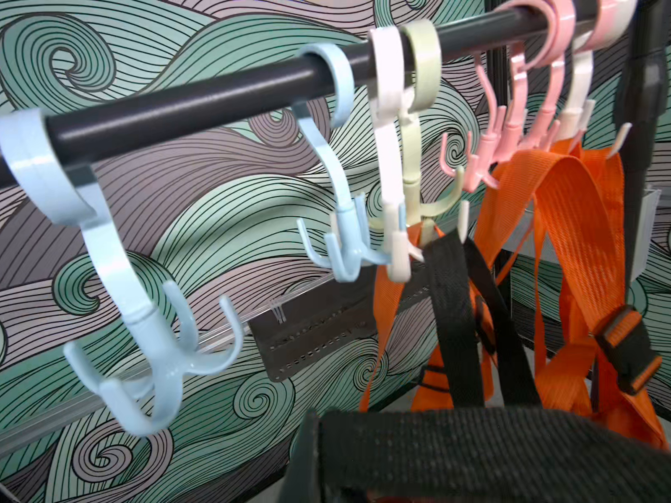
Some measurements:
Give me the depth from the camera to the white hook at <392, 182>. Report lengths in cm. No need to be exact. The camera is 18 centimetres from the white hook at <392, 182>.
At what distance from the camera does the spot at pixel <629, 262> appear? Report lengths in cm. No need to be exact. Maybe 31 centimetres.
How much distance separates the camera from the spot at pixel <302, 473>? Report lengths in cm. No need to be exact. That's 6 centimetres.
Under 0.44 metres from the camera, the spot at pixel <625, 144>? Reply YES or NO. YES
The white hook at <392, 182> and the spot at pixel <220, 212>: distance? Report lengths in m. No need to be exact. Estimated: 0.42 metres.
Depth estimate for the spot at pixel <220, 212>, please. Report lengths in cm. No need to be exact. I'd estimate 52 centimetres.
